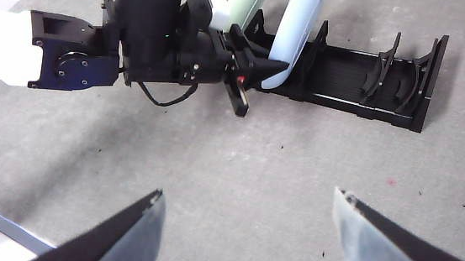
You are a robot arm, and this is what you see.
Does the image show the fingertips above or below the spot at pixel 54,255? above
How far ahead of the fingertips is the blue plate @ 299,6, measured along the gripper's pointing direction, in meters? 0.380 m
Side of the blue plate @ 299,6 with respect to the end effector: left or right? right
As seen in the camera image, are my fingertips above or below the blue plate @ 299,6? below
